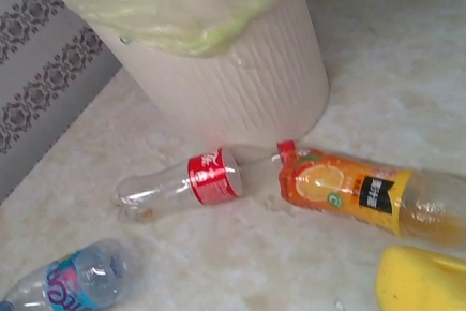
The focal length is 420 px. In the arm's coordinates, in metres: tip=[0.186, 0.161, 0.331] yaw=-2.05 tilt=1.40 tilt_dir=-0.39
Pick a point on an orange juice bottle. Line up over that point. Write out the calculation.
Orange juice bottle: pixel (446, 210)
Where the gripper would land: below the picture
Gap right in the picture ≈ 0.110 m
Gap up in the picture ≈ 0.173 m
Picture right, in the arm's axes = (cos(yaw), sin(yaw)) = (cos(-2.05), sin(-2.05)) = (-0.461, -0.887)
Picture up, in the arm's axes = (-sin(yaw), cos(yaw)) = (0.887, -0.461)
Move = gap right * picture right + gap up * picture up = 0.110 * (-0.461, -0.887) + 0.173 * (0.887, -0.461) = (0.103, -0.177) m
Target = tip + move = (0.186, 0.161) + (0.103, -0.177) = (0.289, -0.016) m
Length of the move = sqrt(0.103^2 + (-0.177)^2) = 0.205 m
Already lined up (within 0.02 m)? 0.205 >= 0.02, so no
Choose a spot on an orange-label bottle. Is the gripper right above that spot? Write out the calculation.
Orange-label bottle: pixel (322, 181)
Where the gripper would land: below the picture
Gap right in the picture ≈ 0.026 m
Gap up in the picture ≈ 0.231 m
Picture right, in the arm's axes = (cos(yaw), sin(yaw)) = (cos(-2.05), sin(-2.05)) = (-0.461, -0.887)
Picture up, in the arm's axes = (-sin(yaw), cos(yaw)) = (0.887, -0.461)
Move = gap right * picture right + gap up * picture up = 0.026 * (-0.461, -0.887) + 0.231 * (0.887, -0.461) = (0.193, -0.130) m
Target = tip + move = (0.186, 0.161) + (0.193, -0.130) = (0.379, 0.031) m
Length of the move = sqrt(0.193^2 + (-0.130)^2) = 0.233 m
Lined up (within 0.02 m)? 0.233 >= 0.02, so no
